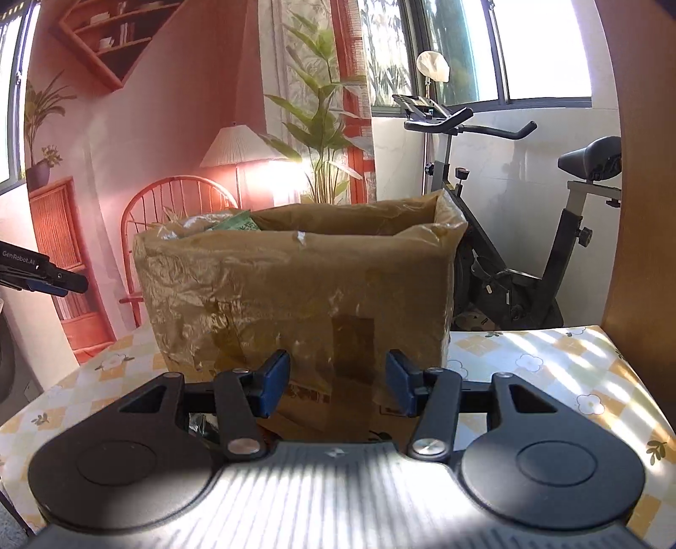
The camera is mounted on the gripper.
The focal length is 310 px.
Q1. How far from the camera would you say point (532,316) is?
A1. In camera coordinates, point (532,316) has a depth of 893 millimeters.

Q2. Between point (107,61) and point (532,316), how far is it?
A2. From point (532,316) to point (107,61) it is 1605 millimeters.

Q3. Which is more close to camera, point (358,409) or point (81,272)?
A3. When point (358,409) and point (81,272) are compared by distance to the camera, the closer is point (358,409).

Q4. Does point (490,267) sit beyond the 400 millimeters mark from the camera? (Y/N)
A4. Y

